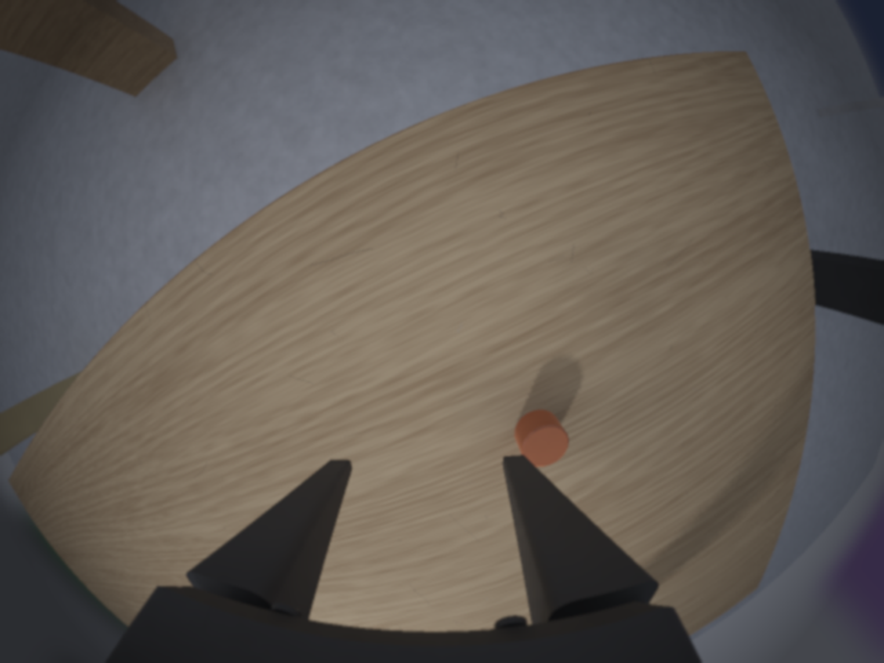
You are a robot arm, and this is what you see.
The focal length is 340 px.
Centering the claw on the spot at column 156, row 455 means moving it 0.238 m to the left and 0.084 m down.
Centering the claw on the spot at column 781, row 180 means moving it 0.286 m to the right and 0.150 m up.
The cylinder sits 0.184 m from the camera.
